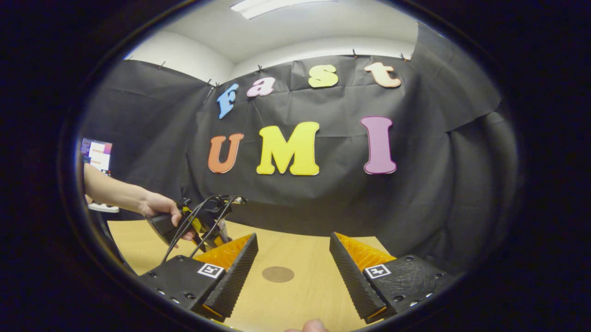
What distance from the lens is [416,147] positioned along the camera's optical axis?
52.4cm

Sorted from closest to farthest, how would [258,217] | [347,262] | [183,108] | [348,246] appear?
[347,262], [348,246], [258,217], [183,108]

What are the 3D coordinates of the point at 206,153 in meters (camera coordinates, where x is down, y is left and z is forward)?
(-0.148, 0.720, 1.005)

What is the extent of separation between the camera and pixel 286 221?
72.3cm

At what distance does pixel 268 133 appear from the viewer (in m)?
0.844

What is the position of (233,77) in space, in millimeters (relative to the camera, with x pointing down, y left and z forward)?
(-1152, 698, 1200)

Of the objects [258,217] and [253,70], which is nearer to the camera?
[258,217]

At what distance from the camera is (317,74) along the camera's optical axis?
792 mm

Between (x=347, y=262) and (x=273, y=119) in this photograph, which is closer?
(x=347, y=262)

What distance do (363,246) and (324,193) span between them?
567 millimetres

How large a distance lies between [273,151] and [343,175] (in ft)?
1.339

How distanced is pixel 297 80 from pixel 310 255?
1137 mm

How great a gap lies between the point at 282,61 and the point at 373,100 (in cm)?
89.8

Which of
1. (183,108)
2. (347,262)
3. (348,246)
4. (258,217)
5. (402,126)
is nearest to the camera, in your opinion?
(347,262)

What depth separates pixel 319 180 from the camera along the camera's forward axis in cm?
68.7

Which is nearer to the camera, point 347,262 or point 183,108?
point 347,262

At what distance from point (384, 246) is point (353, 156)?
1.780 feet

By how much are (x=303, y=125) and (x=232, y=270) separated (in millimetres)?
791

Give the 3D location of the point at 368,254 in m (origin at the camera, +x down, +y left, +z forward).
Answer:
(0.077, -0.057, 0.090)

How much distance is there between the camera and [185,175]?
1036 mm

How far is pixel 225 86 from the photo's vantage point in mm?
1121

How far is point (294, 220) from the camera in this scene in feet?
2.340

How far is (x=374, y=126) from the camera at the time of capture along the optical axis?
1.988ft
